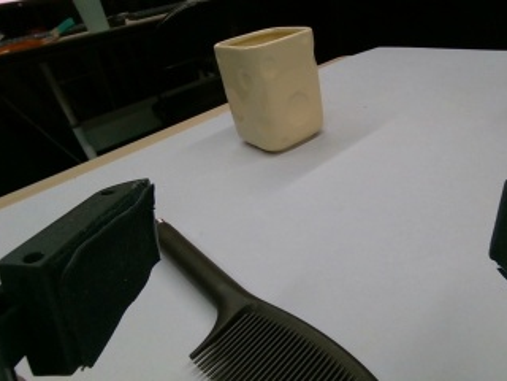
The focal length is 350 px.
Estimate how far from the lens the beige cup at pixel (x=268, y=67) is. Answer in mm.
313 millimeters.
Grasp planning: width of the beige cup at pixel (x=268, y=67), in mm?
96 millimeters.
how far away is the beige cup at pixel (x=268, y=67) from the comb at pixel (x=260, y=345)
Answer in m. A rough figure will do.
0.24 meters.
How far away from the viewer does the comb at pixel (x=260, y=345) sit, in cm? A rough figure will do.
17 centimeters.
